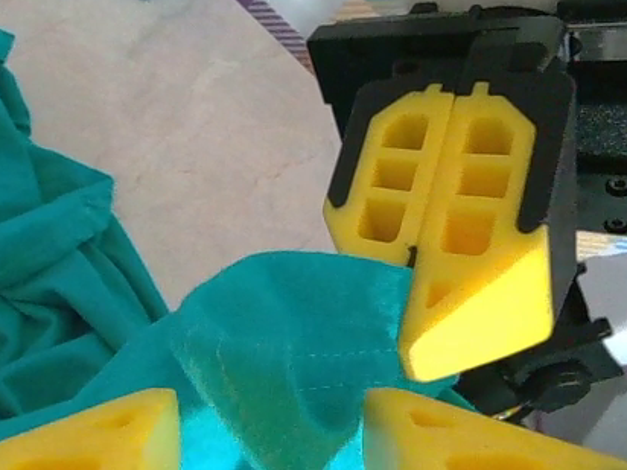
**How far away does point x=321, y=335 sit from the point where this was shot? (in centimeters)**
Depth: 11.7 cm.

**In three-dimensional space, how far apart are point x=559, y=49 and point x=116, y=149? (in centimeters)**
I get 35.5 cm.

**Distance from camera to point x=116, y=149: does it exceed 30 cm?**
Yes

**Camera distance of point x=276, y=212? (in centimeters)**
About 51.0 cm.

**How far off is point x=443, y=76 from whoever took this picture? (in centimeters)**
Roughly 15.0 cm from the viewpoint.

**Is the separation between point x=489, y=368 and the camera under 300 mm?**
No

